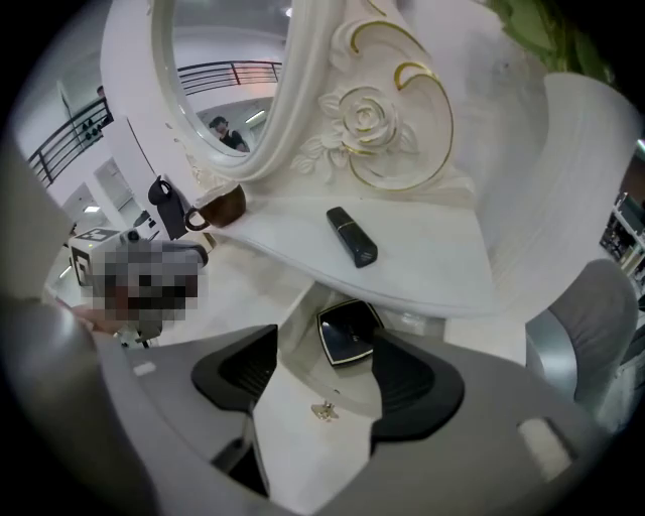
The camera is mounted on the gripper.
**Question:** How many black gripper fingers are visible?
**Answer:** There are two black gripper fingers.

**Question:** depth of the open drawer at (x=303, y=378)
Answer in inches. Answer in a sentence.
**Answer:** Looking through the camera, the open drawer at (x=303, y=378) is about 5.3 inches away.

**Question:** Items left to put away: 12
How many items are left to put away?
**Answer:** 12 items

**Question:** please estimate depth for the point at (x=352, y=255)
Answer in inches. Answer in a sentence.
**Answer:** The z-distance from the camera to the point at (x=352, y=255) is 4.9 inches.

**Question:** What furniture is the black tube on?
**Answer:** Vanity

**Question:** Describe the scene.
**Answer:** A gripper faces an ornate white vanity with a mirror and a carved rose trimmed in gold. A black tube and a brown cup sit on its top, and a dark square compact lies in an open drawer below. A person and a railing show in the mirror, and there is a plant at the upper right.

**Question:** the black lipstick tube at (x=352, y=236) further than 2 inches from cam
Return a boolean.
**Answer:** True

